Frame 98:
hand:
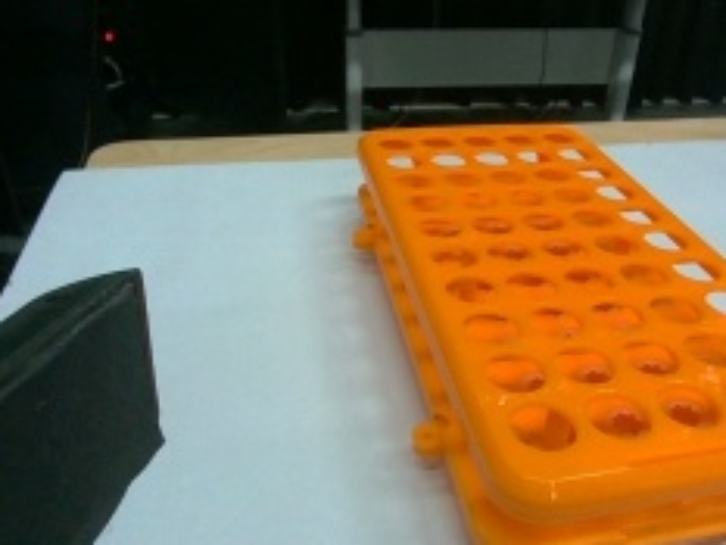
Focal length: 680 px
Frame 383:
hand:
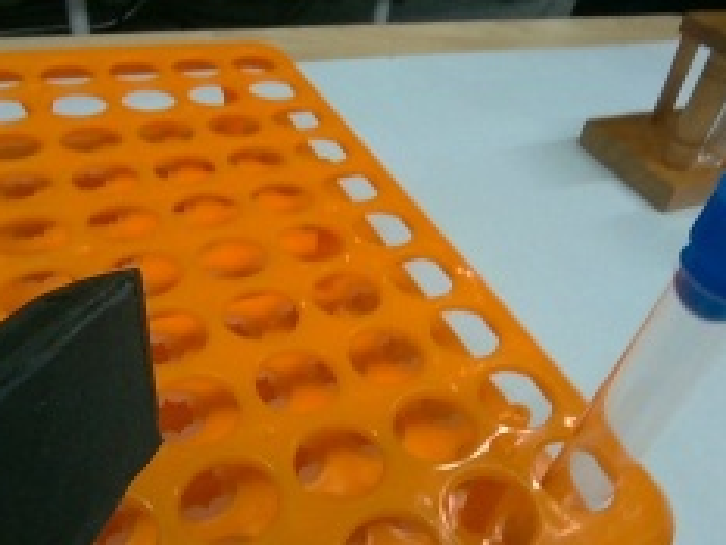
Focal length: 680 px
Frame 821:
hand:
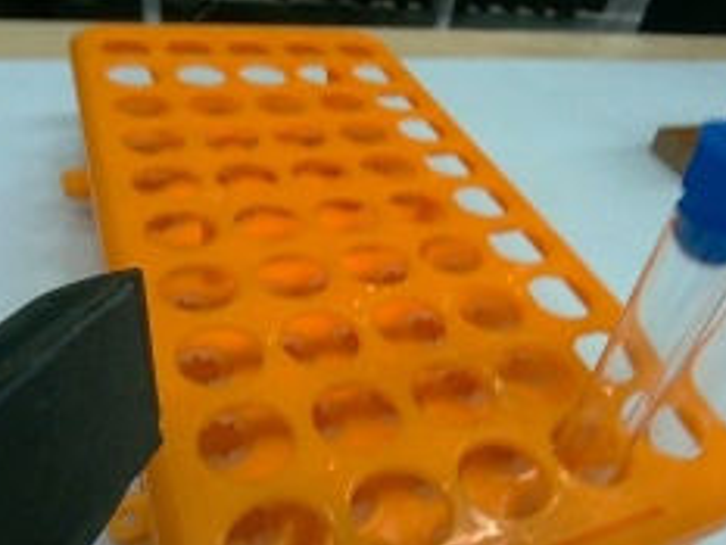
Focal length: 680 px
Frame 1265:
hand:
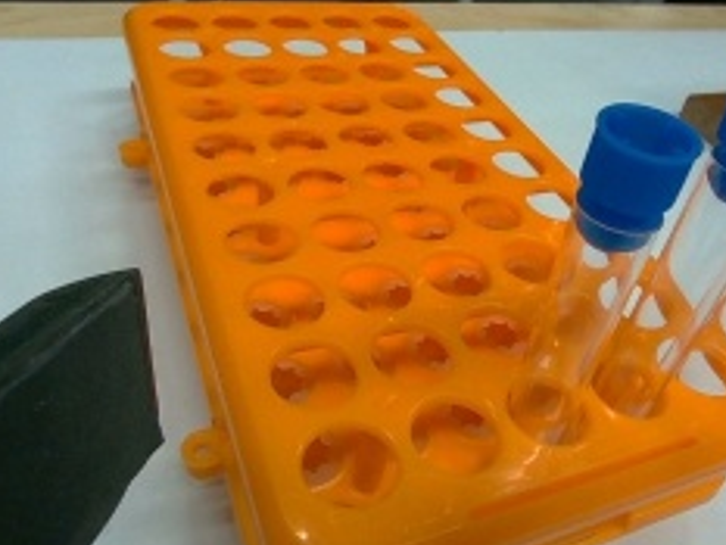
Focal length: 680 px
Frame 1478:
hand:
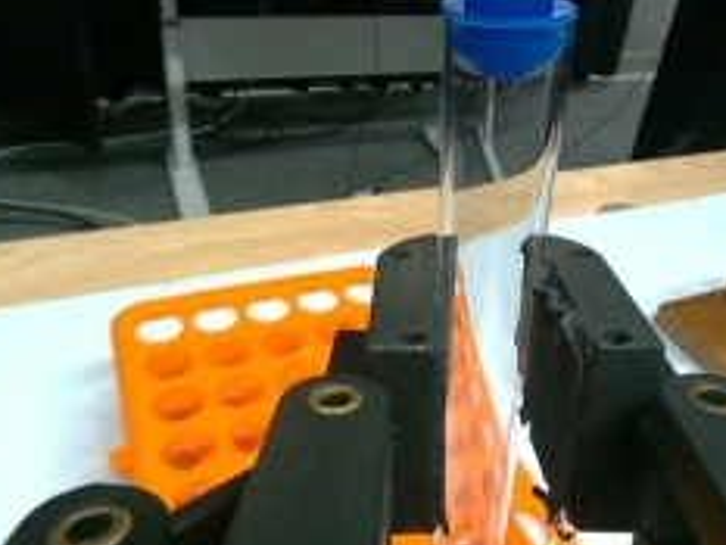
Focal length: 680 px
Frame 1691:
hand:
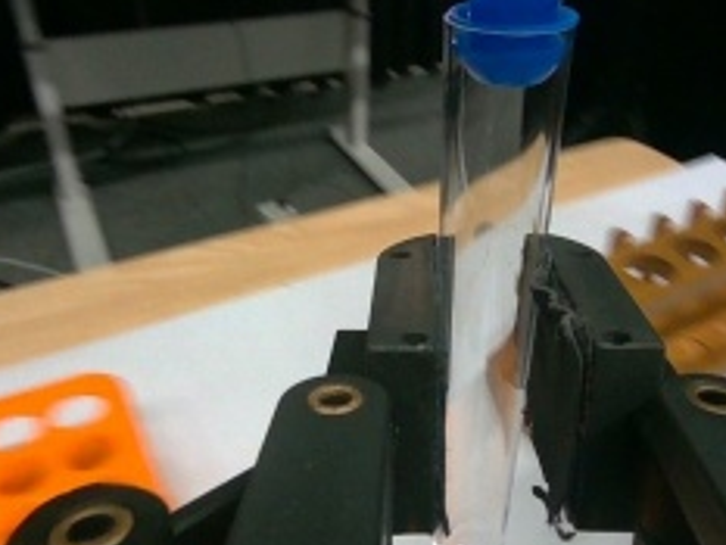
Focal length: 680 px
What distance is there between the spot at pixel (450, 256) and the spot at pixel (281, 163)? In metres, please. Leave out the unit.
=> 1.881
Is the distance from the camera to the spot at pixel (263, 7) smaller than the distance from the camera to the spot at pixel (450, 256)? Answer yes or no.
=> no
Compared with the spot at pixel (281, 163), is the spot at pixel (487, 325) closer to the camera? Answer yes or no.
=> yes
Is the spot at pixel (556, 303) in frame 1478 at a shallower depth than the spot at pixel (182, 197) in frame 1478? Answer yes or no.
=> yes
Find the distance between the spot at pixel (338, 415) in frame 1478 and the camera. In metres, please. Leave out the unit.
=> 0.069
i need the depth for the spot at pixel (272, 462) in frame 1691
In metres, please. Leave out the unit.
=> 0.063
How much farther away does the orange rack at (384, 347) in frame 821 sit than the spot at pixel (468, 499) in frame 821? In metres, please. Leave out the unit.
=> 0.028
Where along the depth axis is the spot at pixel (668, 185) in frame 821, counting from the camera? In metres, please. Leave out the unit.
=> 0.338
